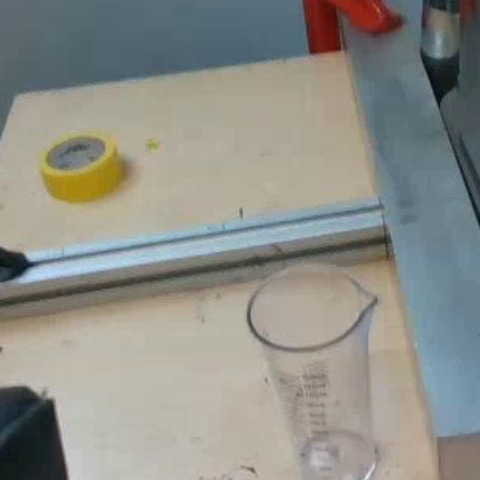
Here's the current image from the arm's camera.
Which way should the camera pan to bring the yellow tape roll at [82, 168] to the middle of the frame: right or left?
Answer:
left
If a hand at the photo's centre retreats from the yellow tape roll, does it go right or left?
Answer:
right
